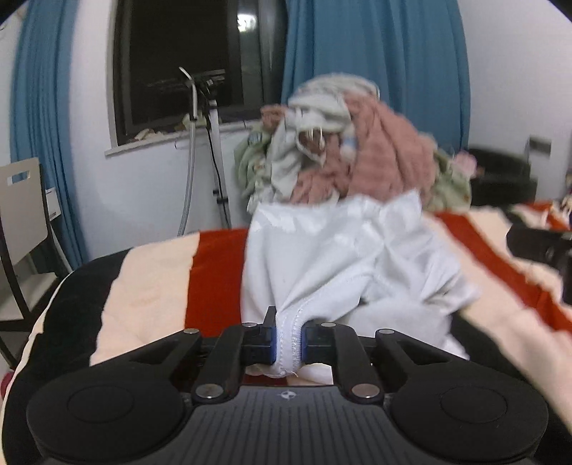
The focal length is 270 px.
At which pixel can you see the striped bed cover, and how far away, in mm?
(150, 286), 263 mm

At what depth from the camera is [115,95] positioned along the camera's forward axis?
3.560ft

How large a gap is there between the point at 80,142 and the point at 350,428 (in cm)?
171.6

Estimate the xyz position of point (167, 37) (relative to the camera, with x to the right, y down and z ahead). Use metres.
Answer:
(-0.713, -1.238, 1.056)

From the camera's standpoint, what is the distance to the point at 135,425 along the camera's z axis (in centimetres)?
4.2

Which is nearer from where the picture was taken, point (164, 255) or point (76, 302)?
point (76, 302)

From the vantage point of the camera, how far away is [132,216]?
51.77 inches

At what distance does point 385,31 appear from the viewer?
1.170 meters

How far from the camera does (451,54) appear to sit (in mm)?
1261

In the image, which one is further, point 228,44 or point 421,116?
point 421,116

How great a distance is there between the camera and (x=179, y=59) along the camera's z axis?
3.774ft

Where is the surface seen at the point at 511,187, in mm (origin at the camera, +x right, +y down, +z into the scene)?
(1062, -298, 914)

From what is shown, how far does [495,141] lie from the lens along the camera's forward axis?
135.8 cm

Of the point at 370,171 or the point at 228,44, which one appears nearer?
the point at 370,171

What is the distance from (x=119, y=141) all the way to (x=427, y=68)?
1992mm

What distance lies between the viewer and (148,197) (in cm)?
130.5

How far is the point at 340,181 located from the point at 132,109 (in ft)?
4.100

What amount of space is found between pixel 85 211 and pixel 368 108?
5.135ft

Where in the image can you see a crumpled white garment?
(340,258)
